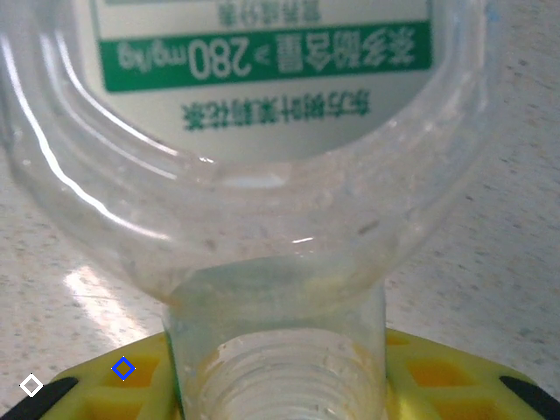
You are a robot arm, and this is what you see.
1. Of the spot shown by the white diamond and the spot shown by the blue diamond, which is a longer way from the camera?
spot shown by the white diamond
